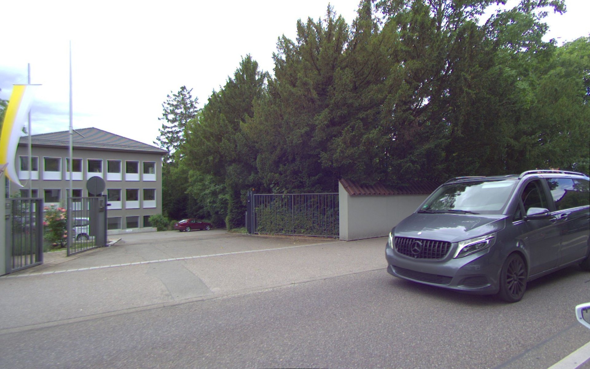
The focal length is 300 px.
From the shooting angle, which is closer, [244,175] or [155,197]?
[244,175]

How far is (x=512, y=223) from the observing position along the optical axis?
461 cm

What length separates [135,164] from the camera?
48.4 meters

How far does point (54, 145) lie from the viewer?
35.6 metres

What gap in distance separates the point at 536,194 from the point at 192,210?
56106 mm

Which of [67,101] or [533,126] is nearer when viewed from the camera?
[67,101]

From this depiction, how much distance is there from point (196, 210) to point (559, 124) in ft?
167

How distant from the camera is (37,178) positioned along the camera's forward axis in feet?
114

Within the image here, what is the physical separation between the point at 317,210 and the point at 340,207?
1.21 m

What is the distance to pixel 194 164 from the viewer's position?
15.9 m

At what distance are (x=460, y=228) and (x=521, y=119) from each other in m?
20.1

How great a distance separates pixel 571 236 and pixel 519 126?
675 inches

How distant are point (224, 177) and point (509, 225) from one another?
1209 cm

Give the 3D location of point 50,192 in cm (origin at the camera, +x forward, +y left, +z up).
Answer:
(3933, 3208, -70)

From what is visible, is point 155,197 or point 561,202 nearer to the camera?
point 561,202

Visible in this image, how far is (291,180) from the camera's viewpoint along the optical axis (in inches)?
470

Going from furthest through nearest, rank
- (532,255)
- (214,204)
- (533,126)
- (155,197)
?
(155,197), (214,204), (533,126), (532,255)

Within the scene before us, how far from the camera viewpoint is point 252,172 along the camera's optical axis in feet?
45.8

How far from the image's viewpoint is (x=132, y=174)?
1593 inches

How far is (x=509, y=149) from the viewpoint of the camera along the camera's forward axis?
2162 cm

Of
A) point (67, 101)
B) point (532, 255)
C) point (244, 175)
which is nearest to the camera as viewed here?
point (532, 255)

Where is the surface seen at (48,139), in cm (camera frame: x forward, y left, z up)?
(3524, 2896, 527)

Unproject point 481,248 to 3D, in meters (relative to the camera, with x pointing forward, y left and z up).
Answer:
(4.49, -2.73, -0.88)
